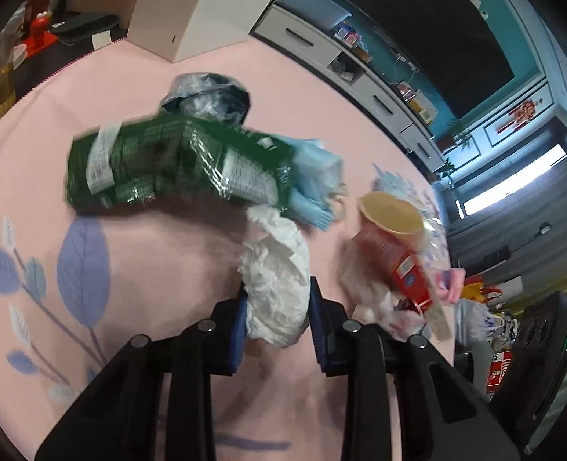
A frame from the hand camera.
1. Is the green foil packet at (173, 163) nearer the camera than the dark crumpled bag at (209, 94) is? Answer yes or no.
yes
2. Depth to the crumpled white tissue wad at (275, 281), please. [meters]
Approximately 0.097 meters.
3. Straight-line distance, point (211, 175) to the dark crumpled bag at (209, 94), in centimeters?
The distance is about 7.9 centimeters.
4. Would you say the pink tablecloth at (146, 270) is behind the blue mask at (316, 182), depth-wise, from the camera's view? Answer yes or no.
no
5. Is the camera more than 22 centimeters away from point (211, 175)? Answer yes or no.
no
